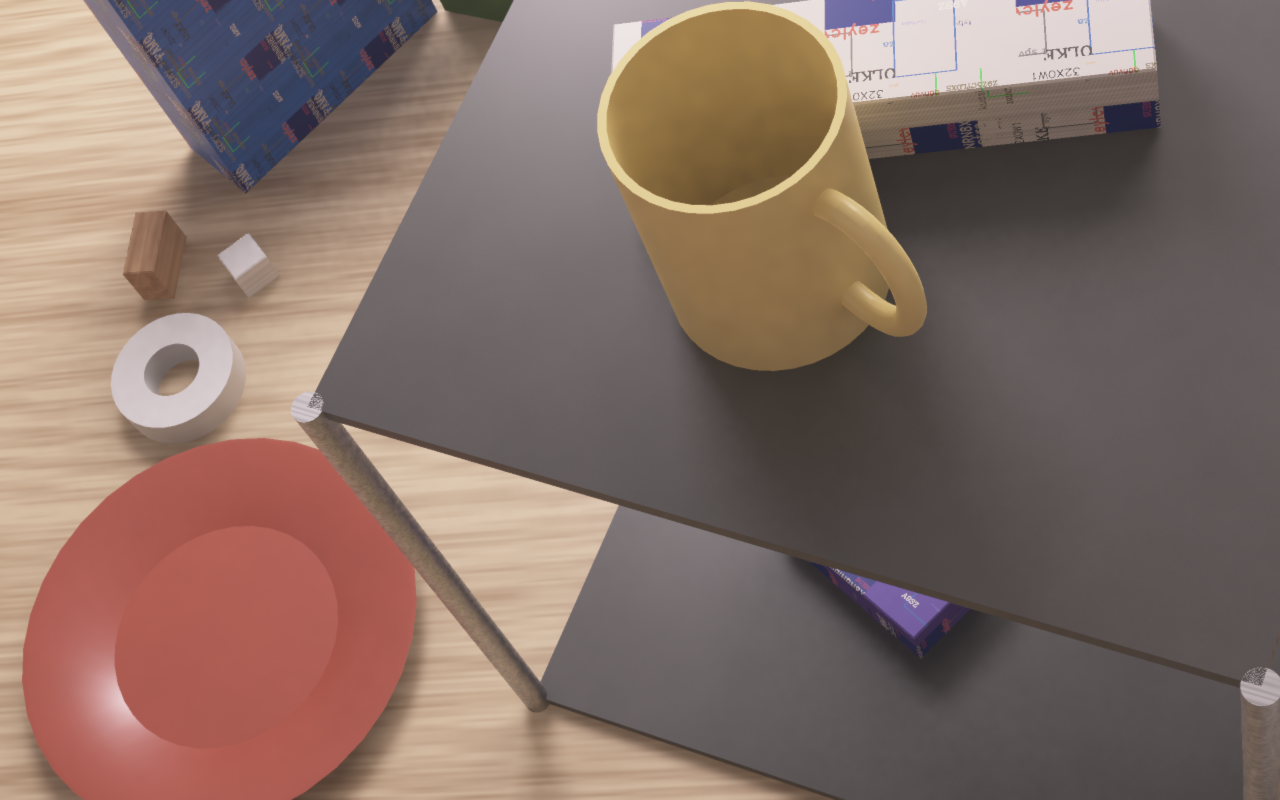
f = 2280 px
Q1. Quick one: depth of the cube located at (248, 265)?
A1. Its depth is about 124.5 centimetres.

Q2. From the camera's point of view, is the plate located at (217, 630) or the mug located at (739, 139) farther away?
A2. That would be the plate.

Q3. At what distance from the camera does the spot at pixel (232, 607) appear?
A3. I'd estimate 116.7 centimetres.

Q4. Is it the spot at pixel (1070, 712) or the spot at pixel (1069, 516) that's farther from the camera?
A4. That would be the spot at pixel (1070, 712).

Q5. Depth to the spot at pixel (561, 239), please.
A5. That's 84.9 centimetres.

Q6. The spot at pixel (1060, 221) — depth?
A6. Its depth is about 80.2 centimetres.

